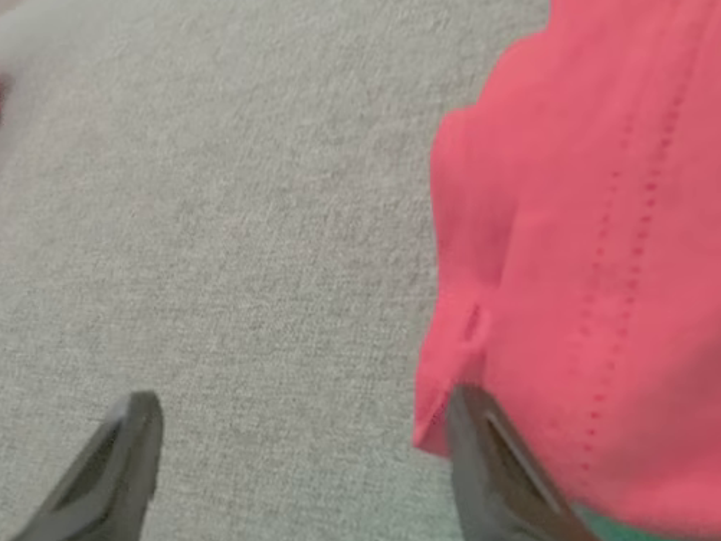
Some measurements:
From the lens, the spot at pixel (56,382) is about 19.1 cm away.
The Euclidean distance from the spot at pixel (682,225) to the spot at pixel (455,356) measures 3.7 cm.
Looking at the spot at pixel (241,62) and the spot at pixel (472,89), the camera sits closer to the spot at pixel (472,89).
